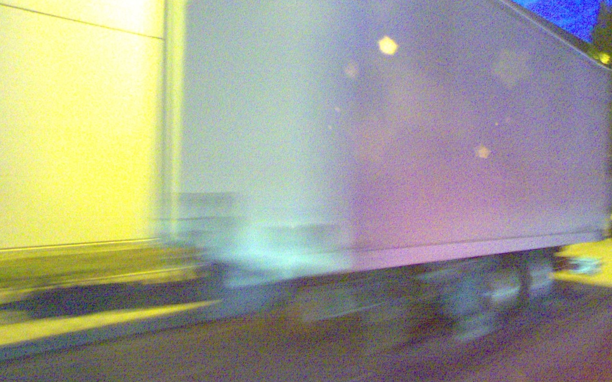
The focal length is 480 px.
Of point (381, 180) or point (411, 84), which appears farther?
point (411, 84)

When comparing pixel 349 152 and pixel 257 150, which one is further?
pixel 257 150

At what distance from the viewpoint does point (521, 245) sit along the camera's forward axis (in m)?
5.14

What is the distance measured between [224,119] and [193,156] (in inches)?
23.8

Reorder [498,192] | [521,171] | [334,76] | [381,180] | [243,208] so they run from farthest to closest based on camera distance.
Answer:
[521,171] → [498,192] → [243,208] → [381,180] → [334,76]

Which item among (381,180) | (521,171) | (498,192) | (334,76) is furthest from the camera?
(521,171)

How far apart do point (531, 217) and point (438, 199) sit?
1.88 meters

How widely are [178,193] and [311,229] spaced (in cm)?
193

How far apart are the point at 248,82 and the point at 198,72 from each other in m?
0.85

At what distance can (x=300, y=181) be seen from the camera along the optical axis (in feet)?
11.0

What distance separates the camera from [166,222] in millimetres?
4870

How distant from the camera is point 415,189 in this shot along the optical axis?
3857 millimetres

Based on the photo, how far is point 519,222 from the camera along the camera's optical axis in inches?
201

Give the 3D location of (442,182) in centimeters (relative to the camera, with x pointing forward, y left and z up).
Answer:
(412, -118, 7)

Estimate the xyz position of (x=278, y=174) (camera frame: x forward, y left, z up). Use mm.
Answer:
(3536, 201, 118)

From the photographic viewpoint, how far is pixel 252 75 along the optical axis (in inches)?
150

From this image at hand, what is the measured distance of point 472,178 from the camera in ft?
14.7

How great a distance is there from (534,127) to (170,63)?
407 cm

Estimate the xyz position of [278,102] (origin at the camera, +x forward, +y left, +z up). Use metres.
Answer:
(3.56, 0.21, 0.64)

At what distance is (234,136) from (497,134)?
2.66 m

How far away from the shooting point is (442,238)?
4.09 m

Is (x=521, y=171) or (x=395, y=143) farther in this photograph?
(x=521, y=171)

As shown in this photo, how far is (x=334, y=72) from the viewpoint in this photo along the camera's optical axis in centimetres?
323
